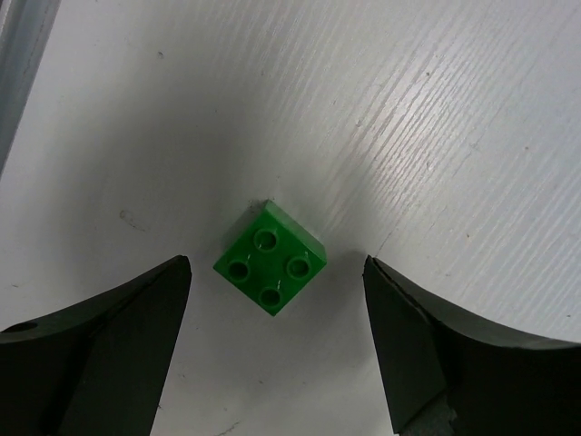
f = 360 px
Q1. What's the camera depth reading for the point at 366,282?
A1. 0.143 m

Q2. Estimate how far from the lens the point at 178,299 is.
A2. 0.132 m

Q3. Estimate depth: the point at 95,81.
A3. 0.137 m

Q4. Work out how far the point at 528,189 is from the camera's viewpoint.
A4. 0.143 m

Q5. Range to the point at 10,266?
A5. 0.160 m

